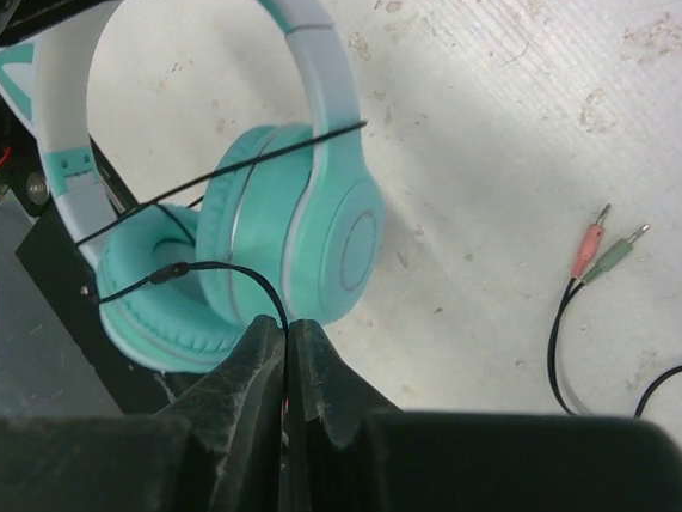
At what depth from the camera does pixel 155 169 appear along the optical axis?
431mm

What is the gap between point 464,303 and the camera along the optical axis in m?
0.359

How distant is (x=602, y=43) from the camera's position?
303 mm

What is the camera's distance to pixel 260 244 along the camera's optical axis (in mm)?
186

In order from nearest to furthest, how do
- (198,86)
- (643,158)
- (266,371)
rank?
(266,371), (643,158), (198,86)

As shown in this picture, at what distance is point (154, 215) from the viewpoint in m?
0.253

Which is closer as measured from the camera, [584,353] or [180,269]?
[180,269]

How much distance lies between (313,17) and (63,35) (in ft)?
0.449

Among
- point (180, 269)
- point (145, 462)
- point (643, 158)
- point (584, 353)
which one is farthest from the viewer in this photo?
point (584, 353)

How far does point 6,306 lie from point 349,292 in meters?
0.489

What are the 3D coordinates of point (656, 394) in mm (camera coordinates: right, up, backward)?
(191, -84, -329)

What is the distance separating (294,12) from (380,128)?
0.622 feet

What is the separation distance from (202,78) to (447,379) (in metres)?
0.292

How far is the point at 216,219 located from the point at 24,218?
415 millimetres

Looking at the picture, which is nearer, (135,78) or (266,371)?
(266,371)

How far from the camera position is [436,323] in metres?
0.369

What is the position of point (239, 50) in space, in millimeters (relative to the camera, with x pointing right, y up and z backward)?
(-76, 153, -382)

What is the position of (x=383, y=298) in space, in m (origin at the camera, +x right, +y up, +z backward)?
(0.030, -0.031, -0.379)

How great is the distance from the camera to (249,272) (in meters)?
0.186

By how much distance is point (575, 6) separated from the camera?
0.304m

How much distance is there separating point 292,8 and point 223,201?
70 millimetres

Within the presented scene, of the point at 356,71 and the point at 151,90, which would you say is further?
the point at 151,90

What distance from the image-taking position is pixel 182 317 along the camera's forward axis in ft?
0.733
